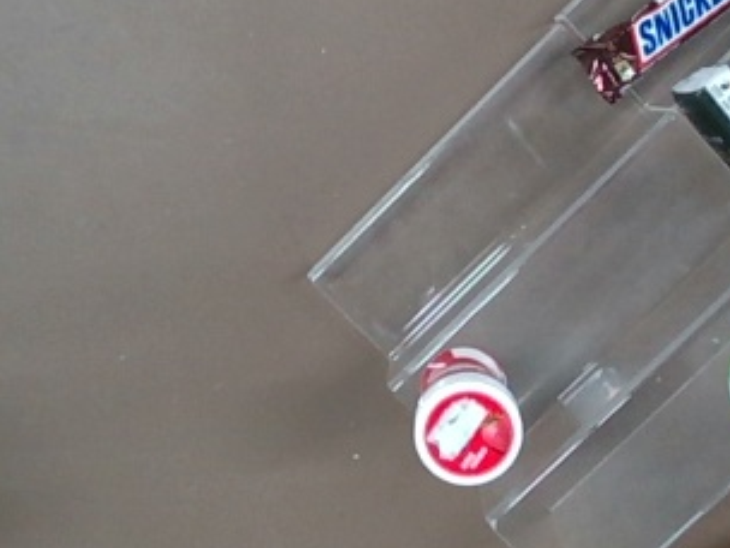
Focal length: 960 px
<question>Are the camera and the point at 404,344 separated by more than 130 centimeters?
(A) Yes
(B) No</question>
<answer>B</answer>
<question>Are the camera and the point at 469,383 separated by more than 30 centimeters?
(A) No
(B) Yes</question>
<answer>B</answer>
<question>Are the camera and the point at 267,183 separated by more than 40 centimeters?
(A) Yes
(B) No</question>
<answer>A</answer>
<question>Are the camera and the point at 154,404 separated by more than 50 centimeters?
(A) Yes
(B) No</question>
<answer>A</answer>
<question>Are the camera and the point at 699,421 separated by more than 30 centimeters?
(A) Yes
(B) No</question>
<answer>A</answer>
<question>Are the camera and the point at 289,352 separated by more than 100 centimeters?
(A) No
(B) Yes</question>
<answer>A</answer>
